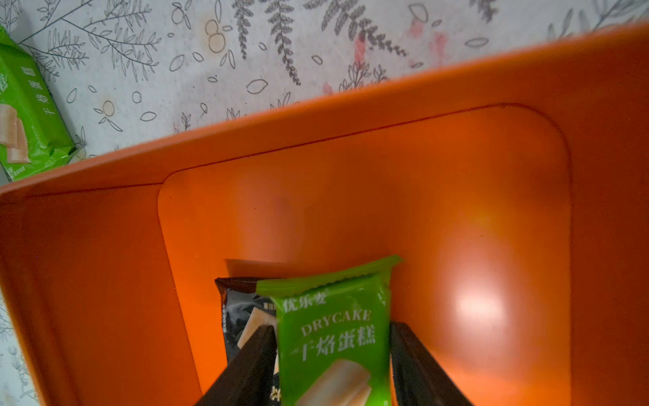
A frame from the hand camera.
1. Quick one: how much further out is pixel (183, 334) than the black cookie packet @ (239, 308)?
Close to 2.9 cm.
2. depth from camera for the green cookie packet @ (337, 351)
8.1 cm.
3. In this photo, does pixel (478, 301) lie less than 20 cm from the point the shot was taken from?
Yes
4. Estimate how far pixel (484, 328) lies from the green cookie packet @ (337, 351) in the physical scene.
Somewhere around 6.1 cm.
5. Given 30 cm, is pixel (61, 47) nearer the camera than that?
Yes
6. What's the range from the camera to pixel (567, 238)?
It's 7.9 cm away.
